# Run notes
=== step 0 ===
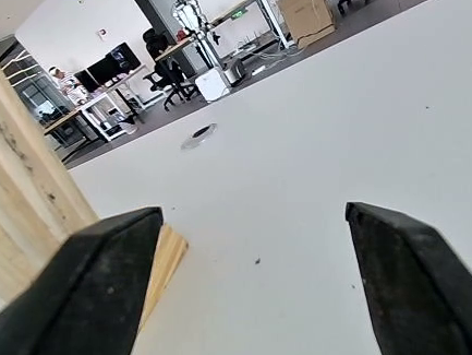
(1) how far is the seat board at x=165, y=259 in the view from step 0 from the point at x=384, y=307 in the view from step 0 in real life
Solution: 19 centimetres.
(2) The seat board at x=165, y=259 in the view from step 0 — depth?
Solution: 24 centimetres.
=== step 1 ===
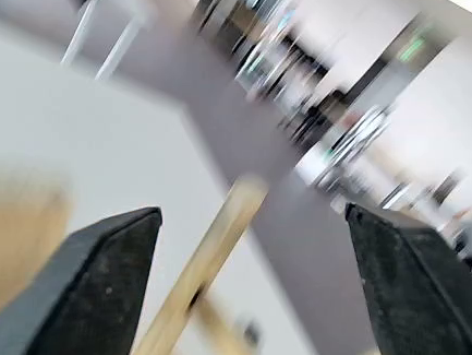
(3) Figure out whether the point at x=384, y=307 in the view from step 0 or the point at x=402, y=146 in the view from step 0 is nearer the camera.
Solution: The point at x=384, y=307 in the view from step 0.
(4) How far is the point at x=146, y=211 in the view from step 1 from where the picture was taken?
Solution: 10 centimetres.
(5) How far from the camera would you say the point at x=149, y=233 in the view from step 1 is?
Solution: 9 centimetres.
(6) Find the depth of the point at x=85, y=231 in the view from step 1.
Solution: 8 centimetres.
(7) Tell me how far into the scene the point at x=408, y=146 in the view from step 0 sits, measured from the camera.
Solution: 20 centimetres.
